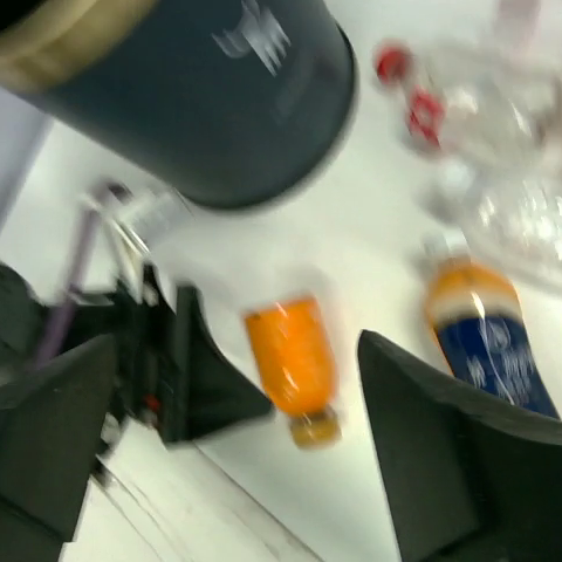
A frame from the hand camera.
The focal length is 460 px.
If the camera photo were rotated 180 degrees, which side of the white deer logo would the red cap located at (392, 57) appear on: left or right? left
Would rotating the camera to the left push the red cap located at (392, 57) further from the centre of view? yes
Assuming the lens faces south, is the white deer logo east or west of the dark-blue-labelled bottle located at (473, 307)? east
With pixel rows counted downward from the top edge, which has the larger row number, the white deer logo or the dark-blue-labelled bottle located at (473, 307)? the dark-blue-labelled bottle
Suppose the image is rotated 180 degrees. Which of the white deer logo or the dark-blue-labelled bottle located at (473, 307) would end up nearer the top edge? the dark-blue-labelled bottle
